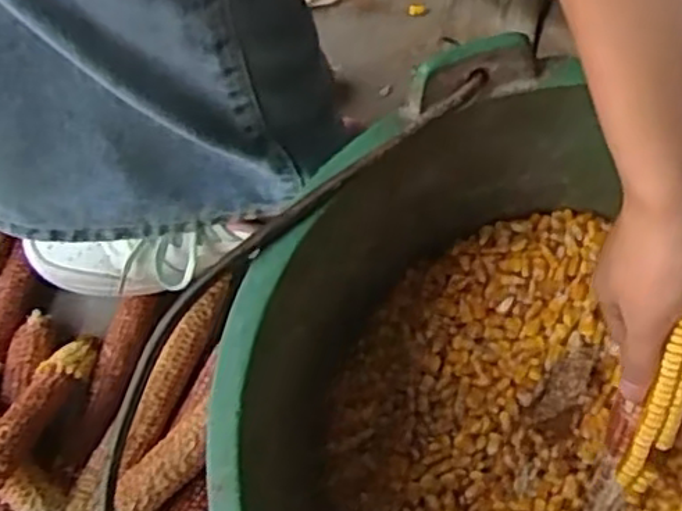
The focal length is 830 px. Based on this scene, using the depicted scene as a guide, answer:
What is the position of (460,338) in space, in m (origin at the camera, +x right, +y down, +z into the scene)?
(0.067, 0.046, 0.456)

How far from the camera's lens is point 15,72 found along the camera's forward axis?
366 millimetres

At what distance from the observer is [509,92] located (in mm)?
356

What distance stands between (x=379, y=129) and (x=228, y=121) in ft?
0.27

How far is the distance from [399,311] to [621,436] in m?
0.14

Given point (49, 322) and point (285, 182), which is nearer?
point (285, 182)

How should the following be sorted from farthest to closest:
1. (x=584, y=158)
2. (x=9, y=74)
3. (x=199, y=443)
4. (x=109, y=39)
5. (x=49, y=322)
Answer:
(x=49, y=322) > (x=199, y=443) > (x=584, y=158) > (x=9, y=74) > (x=109, y=39)

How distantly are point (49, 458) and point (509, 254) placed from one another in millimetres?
325

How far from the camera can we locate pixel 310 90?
0.42 meters

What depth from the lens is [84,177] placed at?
16.40 inches

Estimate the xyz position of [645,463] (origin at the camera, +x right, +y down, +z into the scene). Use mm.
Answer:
(153, 104, 406)

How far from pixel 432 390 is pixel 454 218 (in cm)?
9.8

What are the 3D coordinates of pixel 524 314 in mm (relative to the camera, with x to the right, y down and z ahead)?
(102, 33, 452)

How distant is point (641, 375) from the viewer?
0.39 m

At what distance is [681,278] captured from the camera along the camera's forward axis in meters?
0.34

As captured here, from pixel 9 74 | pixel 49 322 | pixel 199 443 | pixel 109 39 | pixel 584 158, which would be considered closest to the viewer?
pixel 109 39

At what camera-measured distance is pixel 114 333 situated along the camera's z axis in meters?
0.57

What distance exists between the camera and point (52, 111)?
0.39 metres

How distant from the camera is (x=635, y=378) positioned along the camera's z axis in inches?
15.23

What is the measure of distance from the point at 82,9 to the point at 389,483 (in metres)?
0.28

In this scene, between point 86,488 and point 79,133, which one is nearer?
point 79,133

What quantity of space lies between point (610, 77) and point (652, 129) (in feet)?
0.09

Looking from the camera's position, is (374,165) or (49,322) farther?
(49,322)
